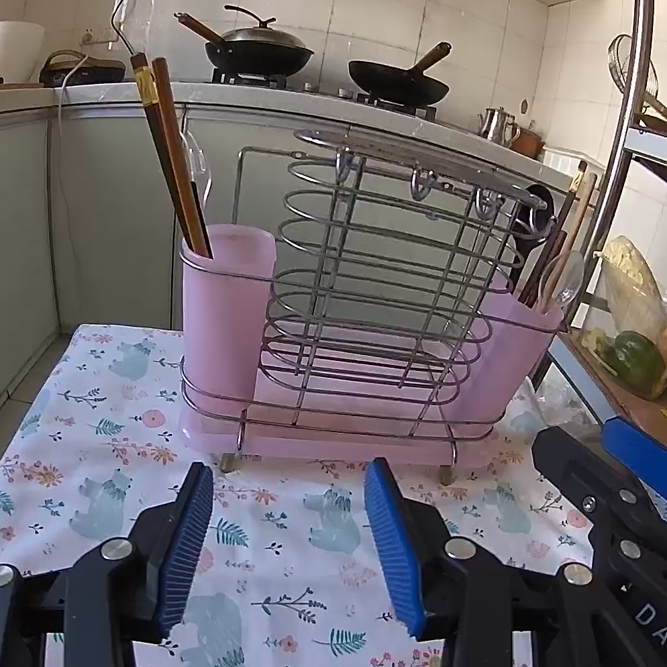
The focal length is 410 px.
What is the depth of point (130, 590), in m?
0.07
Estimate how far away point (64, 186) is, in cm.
90.9
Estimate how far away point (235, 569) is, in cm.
24.2
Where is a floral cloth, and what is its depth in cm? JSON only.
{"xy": [288, 665], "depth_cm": 19.1}
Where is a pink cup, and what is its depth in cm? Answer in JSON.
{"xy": [225, 308], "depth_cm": 24.5}
